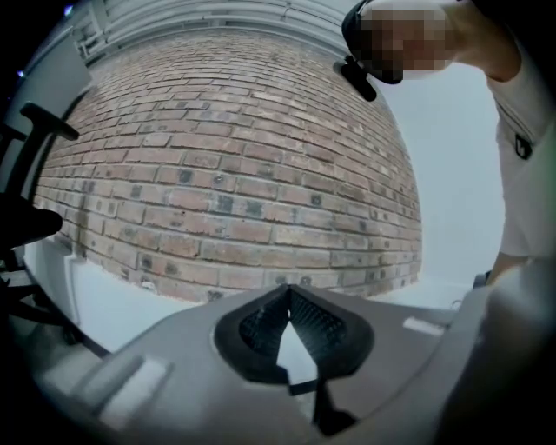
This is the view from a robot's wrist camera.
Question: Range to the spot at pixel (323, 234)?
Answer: 0.371 m

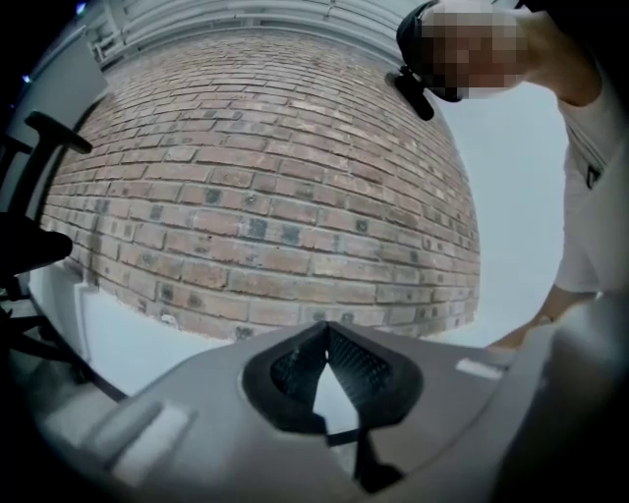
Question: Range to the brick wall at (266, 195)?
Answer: 0.318 m

